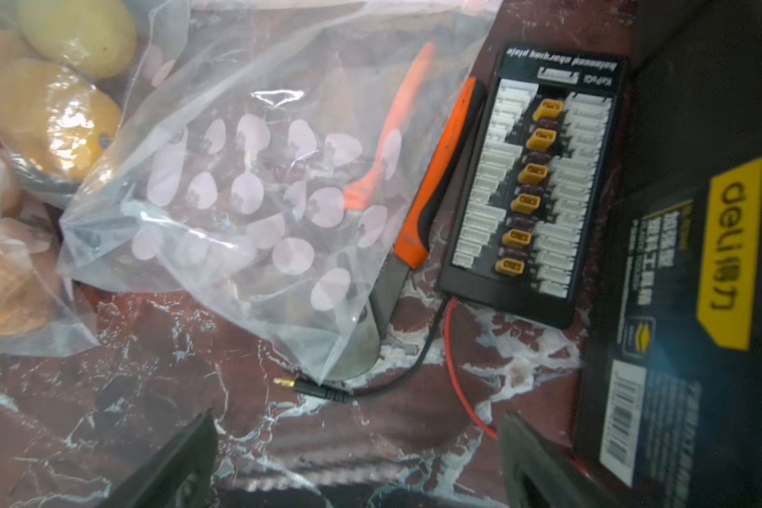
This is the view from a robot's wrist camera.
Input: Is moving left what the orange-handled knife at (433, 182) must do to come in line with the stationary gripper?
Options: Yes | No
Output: Yes
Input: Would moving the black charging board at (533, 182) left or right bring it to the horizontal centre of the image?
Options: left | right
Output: left
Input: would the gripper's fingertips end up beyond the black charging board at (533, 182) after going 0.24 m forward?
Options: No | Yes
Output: Yes
